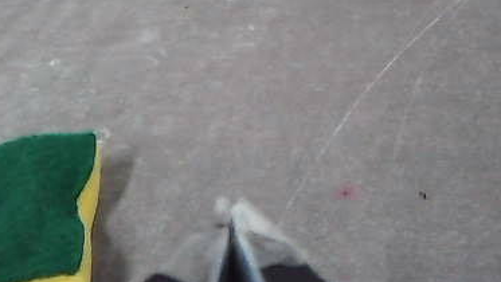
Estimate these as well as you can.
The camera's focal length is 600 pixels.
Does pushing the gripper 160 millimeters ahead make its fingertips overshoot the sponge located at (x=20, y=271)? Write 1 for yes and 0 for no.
1
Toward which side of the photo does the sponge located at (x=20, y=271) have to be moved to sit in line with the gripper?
right
